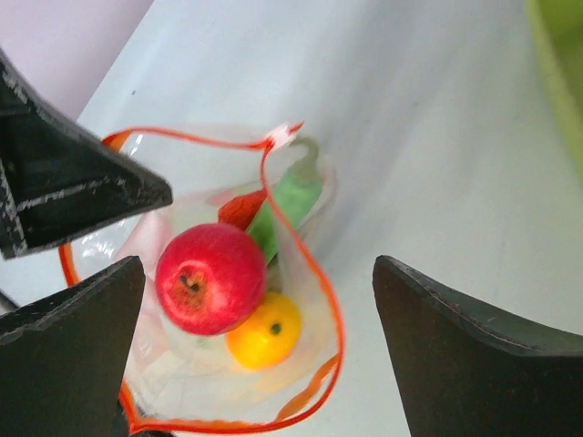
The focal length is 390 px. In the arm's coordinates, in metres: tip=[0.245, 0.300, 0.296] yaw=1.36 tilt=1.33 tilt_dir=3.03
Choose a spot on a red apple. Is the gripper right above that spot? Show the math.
Red apple: pixel (211, 269)
Where the gripper would land: (368, 346)
Error right in the image: about -0.061 m
Error up in the image: about 0.027 m
Image right, in the arm's axes = (cos(yaw), sin(yaw)) = (cos(1.36), sin(1.36)) = (0.209, 0.978)
Image up, in the arm's axes = (-sin(yaw), cos(yaw)) = (-0.978, 0.209)
Move = error right * image right + error up * image up = -0.061 * (0.209, 0.978) + 0.027 * (-0.978, 0.209) = (-0.039, -0.054) m
New position = tip + move = (0.245, 0.300) + (-0.039, -0.054) = (0.206, 0.246) m
Length of the move = sqrt((-0.039)^2 + (-0.054)^2) = 0.067 m
Lined up (within 0.02 m)? 0.067 >= 0.02, so no
